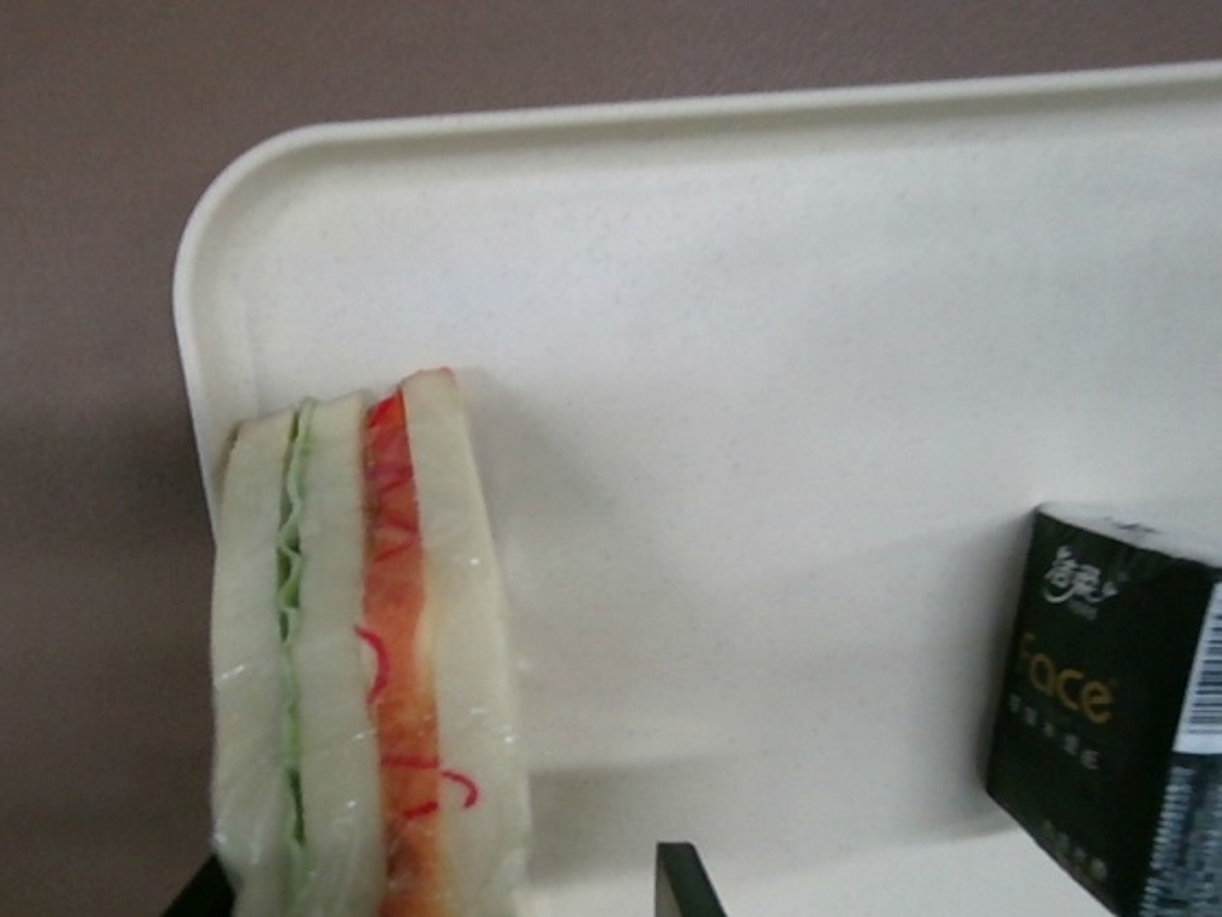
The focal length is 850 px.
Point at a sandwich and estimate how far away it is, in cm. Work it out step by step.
Position in the image: (369, 719)
Edges: (217, 713), (515, 708)
Size in the image = sqrt((515 - 217)^2 + (713 - 708)^2) = 298 px
Real size ≈ 4.3 cm
Distance = focal length * real size / size in the image = 850 * 4.3 / 298 = 12.3 cm
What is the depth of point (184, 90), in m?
0.165
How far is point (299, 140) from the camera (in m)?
0.162
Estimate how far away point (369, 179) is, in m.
0.169
